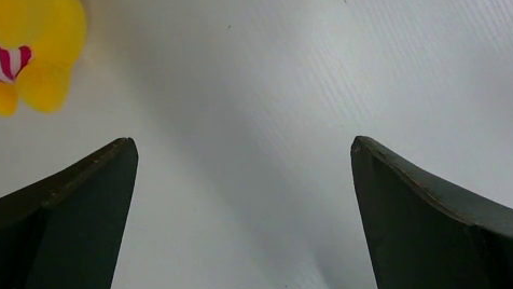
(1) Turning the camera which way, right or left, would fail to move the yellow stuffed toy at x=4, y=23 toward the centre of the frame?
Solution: right
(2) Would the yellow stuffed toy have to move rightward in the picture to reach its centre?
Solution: yes
